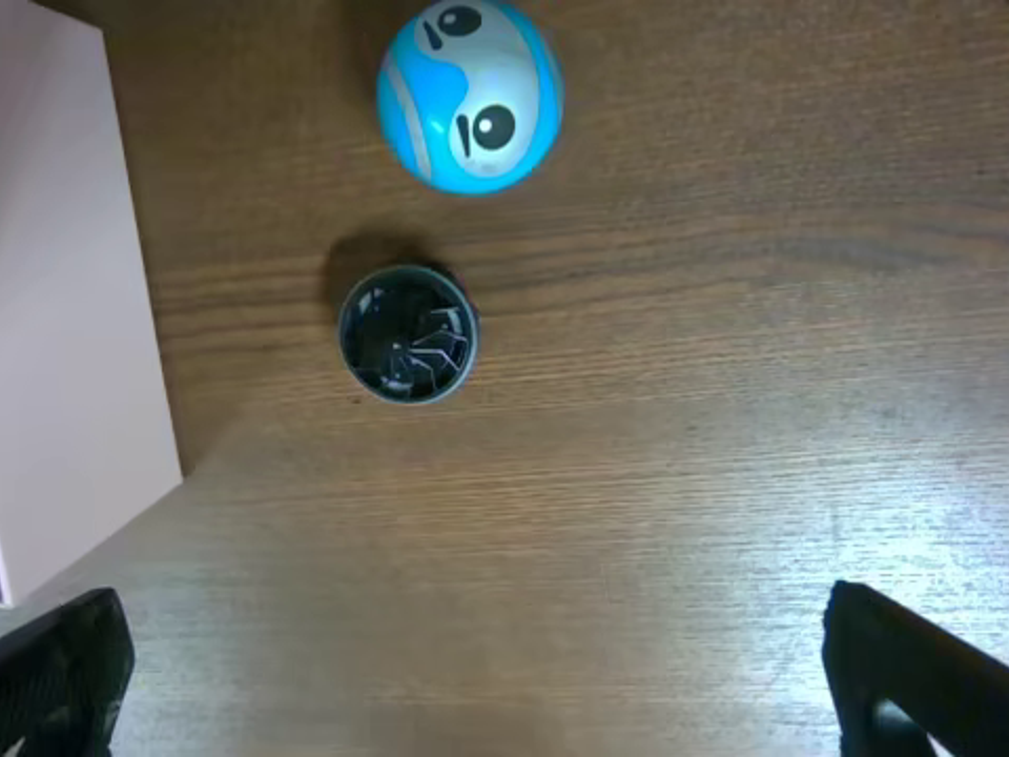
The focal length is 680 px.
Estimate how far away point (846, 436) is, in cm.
26.5
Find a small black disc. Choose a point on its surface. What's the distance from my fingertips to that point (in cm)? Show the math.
Where the fingertips would meet: pixel (457, 626), depth ≈ 9.5 cm
Small black disc: pixel (404, 333), depth ≈ 25.3 cm
Forward = object depth − fingertip depth = 25.3 − 9.5 = 15.8 cm
Right of the fingertips ≈ -2.0 cm
Down from the fingertips ≈ -5.1 cm
Distance = √(forward² + right² + down²) = √(15.8² + (-2.0)² + (-5.1)²) = 16.7 cm
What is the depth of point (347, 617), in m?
0.31
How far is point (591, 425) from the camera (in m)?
0.28
